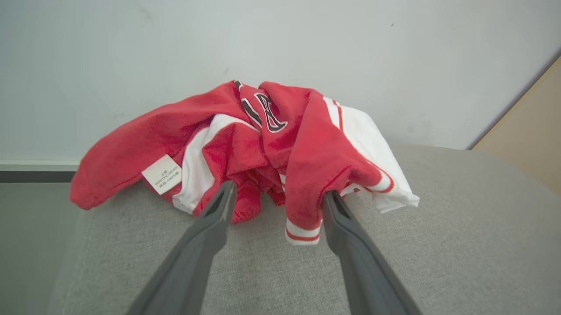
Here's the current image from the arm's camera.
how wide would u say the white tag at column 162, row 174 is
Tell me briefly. About 2.6 cm across.
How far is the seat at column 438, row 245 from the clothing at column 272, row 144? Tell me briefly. Around 19.9 cm.
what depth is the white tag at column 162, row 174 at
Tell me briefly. The white tag at column 162, row 174 sits about 17.4 cm away.
